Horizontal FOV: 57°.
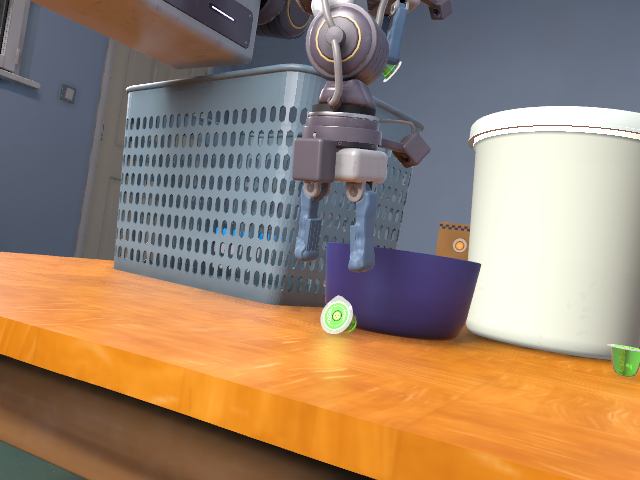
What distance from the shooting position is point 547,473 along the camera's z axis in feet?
0.714

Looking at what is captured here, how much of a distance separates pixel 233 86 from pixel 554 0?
10.211 feet

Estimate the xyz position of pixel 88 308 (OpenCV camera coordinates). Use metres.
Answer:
(-0.185, 0.055, 0.466)

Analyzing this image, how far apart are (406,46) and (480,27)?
46.5 cm

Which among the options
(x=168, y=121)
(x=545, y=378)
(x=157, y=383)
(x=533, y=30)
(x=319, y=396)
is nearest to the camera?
(x=319, y=396)

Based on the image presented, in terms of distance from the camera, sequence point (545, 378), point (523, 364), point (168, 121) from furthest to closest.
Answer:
point (168, 121) > point (523, 364) > point (545, 378)

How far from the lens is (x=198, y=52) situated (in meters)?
0.814

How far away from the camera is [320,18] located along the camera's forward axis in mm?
481

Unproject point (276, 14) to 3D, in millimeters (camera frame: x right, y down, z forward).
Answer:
(-65, -336, 868)

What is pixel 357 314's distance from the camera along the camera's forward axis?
1.931 feet

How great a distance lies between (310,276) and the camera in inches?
30.57

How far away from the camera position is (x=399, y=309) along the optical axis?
22.52 inches

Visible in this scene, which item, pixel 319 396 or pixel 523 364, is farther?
pixel 523 364

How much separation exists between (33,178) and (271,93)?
267.0 cm

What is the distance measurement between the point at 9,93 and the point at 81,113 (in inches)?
16.57

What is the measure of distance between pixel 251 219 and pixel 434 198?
9.439ft

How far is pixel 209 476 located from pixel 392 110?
63.7cm

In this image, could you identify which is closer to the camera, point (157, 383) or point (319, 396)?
point (319, 396)

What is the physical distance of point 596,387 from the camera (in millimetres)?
442

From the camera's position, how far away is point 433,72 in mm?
3598

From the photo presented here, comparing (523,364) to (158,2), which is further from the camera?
(158,2)

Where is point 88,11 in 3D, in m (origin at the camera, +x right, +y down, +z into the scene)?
(-0.285, -0.281, 0.718)

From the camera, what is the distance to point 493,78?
3.420m
